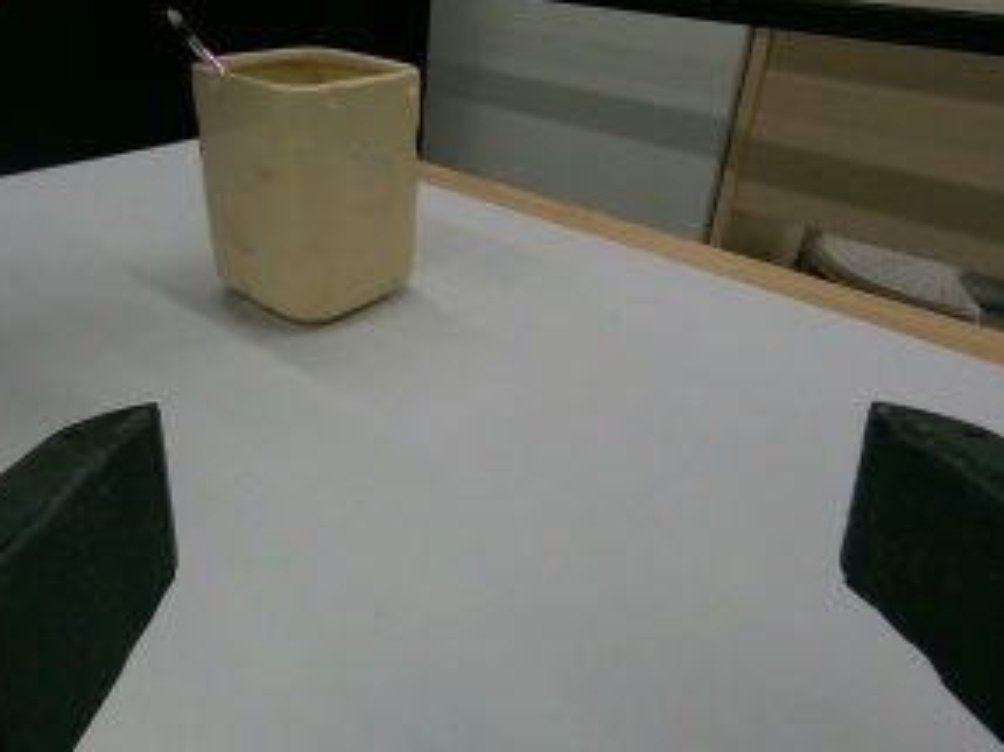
Is the cup small enough across to fit a 22 centimetres opening? Yes or no?
yes
So how far away from us is the cup in this picture (centimetres)?
31.9 centimetres
